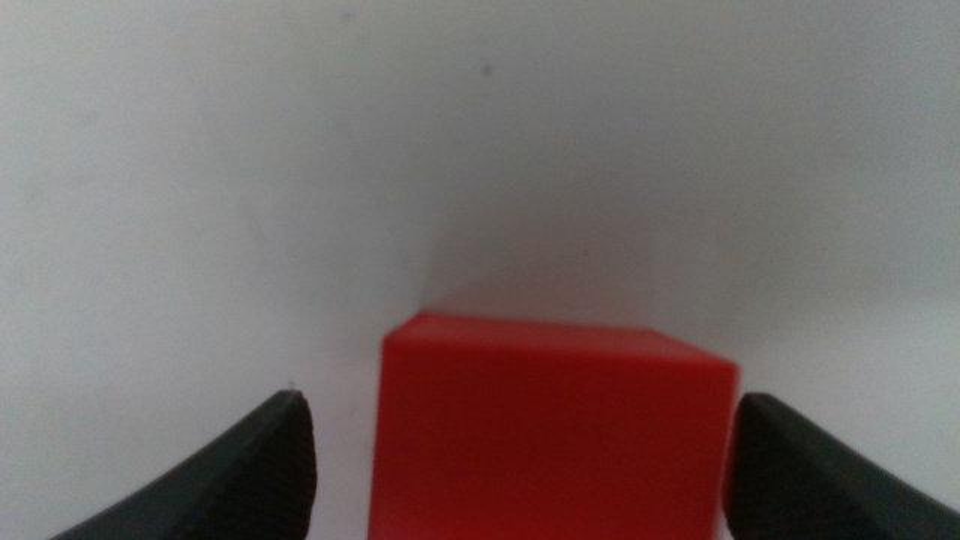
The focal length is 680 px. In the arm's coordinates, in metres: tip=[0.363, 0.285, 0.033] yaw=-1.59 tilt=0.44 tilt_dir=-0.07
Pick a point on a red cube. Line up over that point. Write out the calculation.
Red cube: at (555, 435)
Where the gripper would land: (512, 456)
Error right in the image ≈ 0.006 m
Error up in the image ≈ 0.005 m
Image right, in the arm's axes = (cos(yaw), sin(yaw)) = (cos(-1.59), sin(-1.59)) = (-0.019, -1.000)
Image up, in the arm's axes = (-sin(yaw), cos(yaw)) = (1.000, -0.019)
Move = error right × image right + error up × image up = 0.006 × (-0.019, -1.000) + 0.005 × (1.000, -0.019) = (0.005, -0.006) m
New position = tip + move = (0.363, 0.285) + (0.005, -0.006) = (0.368, 0.279) m
Length of the move = √(0.005² + (-0.006)²) = 0.008 m
Lined up before moving (within 0.02 m)? 0.008 < 0.02, so yes
